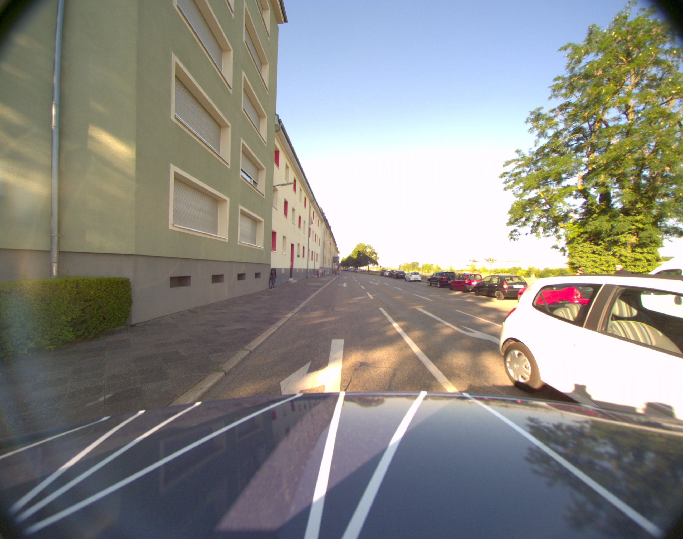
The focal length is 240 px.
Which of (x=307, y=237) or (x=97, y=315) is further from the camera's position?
(x=307, y=237)

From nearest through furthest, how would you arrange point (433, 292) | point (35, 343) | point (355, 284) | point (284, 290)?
point (35, 343), point (284, 290), point (433, 292), point (355, 284)

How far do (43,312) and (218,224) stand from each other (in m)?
6.13

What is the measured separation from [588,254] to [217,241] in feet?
66.6

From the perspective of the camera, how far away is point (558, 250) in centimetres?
1844

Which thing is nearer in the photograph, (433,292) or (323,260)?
(433,292)

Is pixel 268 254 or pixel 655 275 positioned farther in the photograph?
pixel 268 254

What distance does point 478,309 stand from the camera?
10.5 m

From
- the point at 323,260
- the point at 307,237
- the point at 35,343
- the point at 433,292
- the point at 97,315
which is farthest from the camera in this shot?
the point at 323,260

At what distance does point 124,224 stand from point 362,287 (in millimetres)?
16384

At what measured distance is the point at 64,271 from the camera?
15.5ft

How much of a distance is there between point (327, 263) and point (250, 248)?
42352 mm

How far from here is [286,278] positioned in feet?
66.3

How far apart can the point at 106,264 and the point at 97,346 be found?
1.70 meters

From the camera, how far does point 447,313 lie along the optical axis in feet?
30.2

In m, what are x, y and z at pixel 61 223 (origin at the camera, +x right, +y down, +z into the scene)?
(-5.48, -0.94, 4.68)

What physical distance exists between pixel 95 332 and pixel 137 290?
1327mm

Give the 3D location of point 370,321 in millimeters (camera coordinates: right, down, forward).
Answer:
(864, 1519, 7376)

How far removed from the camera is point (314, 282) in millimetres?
25140

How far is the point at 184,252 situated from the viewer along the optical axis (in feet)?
22.9

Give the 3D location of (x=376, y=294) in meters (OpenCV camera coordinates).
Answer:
(2.11, 1.39, 14.83)

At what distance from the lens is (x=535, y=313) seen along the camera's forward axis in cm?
291

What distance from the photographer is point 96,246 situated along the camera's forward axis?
4950mm
